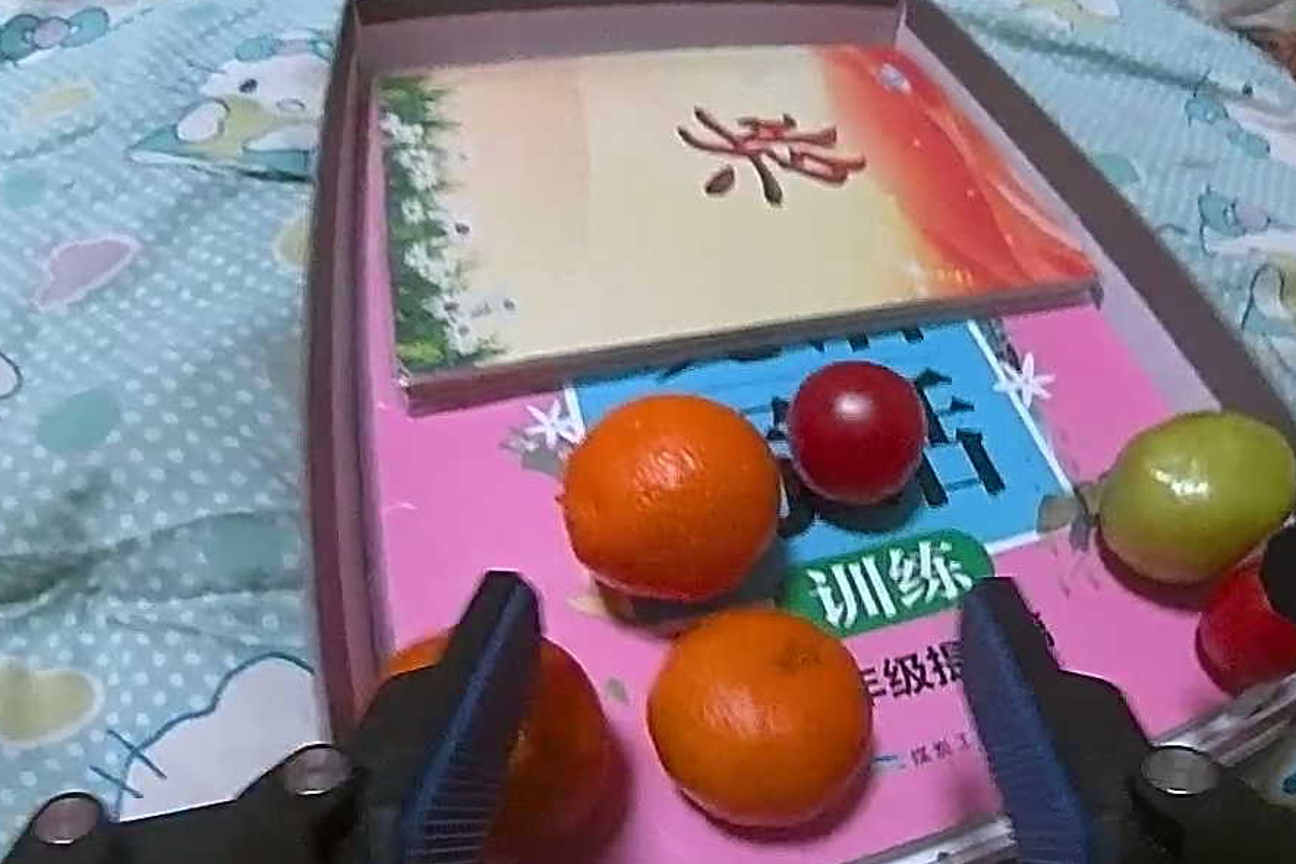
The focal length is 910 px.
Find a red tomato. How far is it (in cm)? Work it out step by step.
Position in the image: (858, 429)
Edges: (856, 360), (856, 508)
Size in the image = 508 - 360 = 148 px
Real size ≈ 3.2 cm
Depth = focal length · real size / size in the image = 910 · 3.2 / 148 = 19.7 cm
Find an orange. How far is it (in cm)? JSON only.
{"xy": [763, 715], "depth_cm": 13.9}
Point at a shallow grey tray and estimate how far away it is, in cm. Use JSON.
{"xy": [334, 385], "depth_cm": 18.3}
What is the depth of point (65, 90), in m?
0.252
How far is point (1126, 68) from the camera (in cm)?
40.0
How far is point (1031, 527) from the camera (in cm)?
20.7
